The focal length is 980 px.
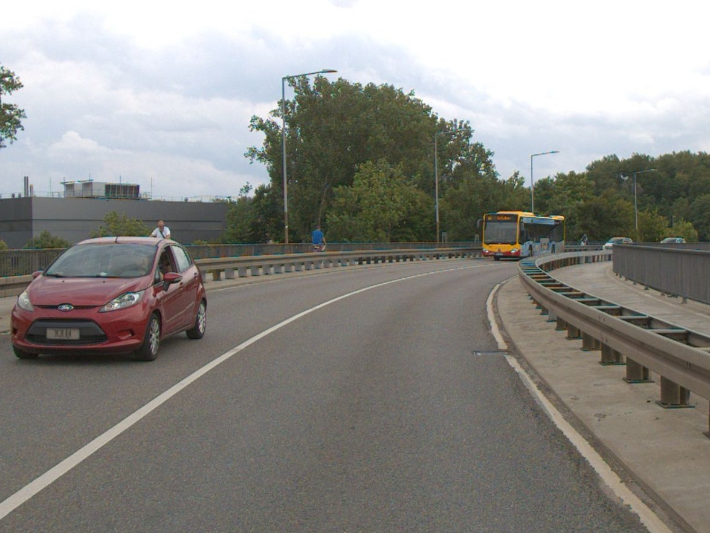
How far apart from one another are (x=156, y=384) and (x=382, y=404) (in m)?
2.42

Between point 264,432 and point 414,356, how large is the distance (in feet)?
16.0

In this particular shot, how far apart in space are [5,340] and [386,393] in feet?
21.6

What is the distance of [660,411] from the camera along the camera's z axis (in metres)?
7.85

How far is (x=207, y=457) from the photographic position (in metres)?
6.63

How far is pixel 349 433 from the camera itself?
24.5 feet

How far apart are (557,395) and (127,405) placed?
3937 millimetres

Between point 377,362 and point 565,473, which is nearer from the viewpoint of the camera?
point 565,473

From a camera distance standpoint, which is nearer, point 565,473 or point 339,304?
point 565,473

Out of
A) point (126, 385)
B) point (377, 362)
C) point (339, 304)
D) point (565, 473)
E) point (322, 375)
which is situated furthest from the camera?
point (339, 304)

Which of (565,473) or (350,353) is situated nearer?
(565,473)

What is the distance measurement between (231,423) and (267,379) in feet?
7.51

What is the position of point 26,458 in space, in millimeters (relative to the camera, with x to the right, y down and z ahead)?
(-2153, 1200, 6482)

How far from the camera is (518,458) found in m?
6.77

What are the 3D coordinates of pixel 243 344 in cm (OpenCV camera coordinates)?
(-150, 100, 1325)

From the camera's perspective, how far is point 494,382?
10315 mm

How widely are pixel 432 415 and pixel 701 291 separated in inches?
434

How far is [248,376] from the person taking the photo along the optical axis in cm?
1029

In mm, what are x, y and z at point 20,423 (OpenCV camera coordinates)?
(-2608, 1164, 7714)

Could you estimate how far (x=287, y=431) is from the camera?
7.57 metres

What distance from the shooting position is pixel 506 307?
19.6 metres

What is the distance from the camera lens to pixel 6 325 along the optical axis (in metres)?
15.1

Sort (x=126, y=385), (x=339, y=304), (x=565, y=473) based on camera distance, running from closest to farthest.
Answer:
(x=565, y=473), (x=126, y=385), (x=339, y=304)
